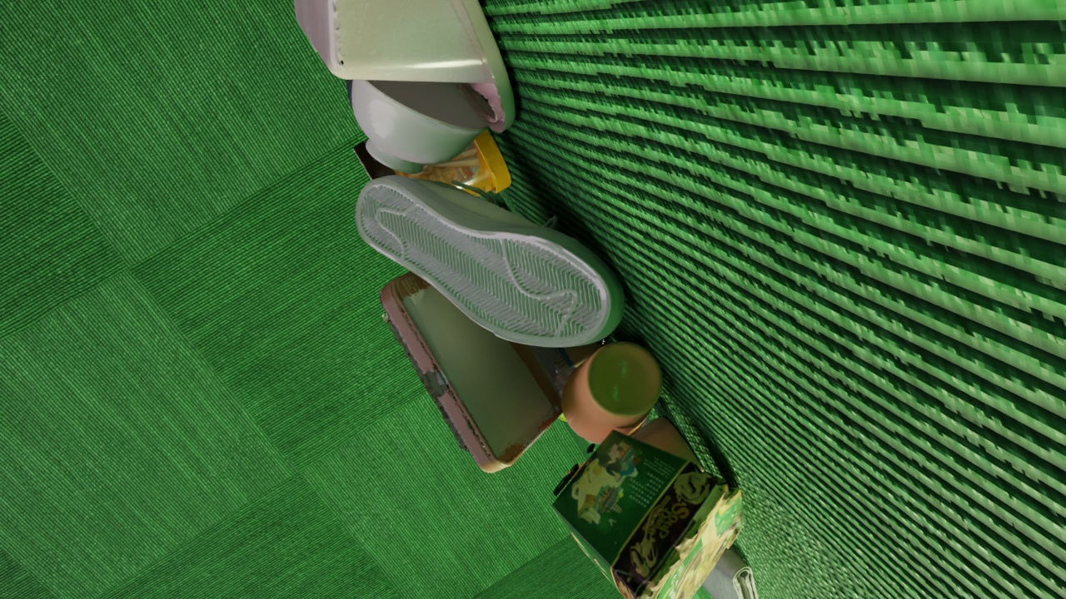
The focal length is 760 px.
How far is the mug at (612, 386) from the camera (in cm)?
62.5
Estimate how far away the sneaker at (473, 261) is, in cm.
60.5
